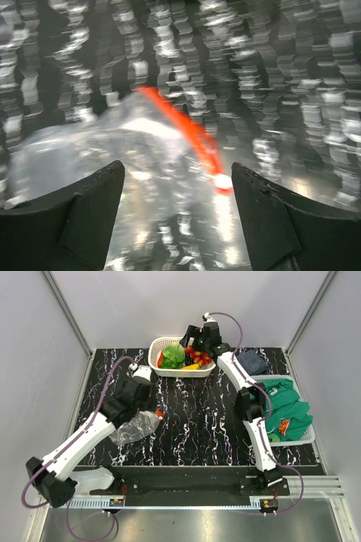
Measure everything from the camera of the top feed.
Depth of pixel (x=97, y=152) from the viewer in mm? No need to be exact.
375 millimeters

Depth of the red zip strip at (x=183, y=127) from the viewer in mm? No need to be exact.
384 millimeters

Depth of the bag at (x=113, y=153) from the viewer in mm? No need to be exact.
376 millimeters

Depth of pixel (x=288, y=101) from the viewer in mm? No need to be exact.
394 millimeters

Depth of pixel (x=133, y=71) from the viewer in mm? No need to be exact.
390 millimeters

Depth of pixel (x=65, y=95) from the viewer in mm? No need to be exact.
382 millimeters

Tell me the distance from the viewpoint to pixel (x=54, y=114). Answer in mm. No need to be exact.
379 millimeters

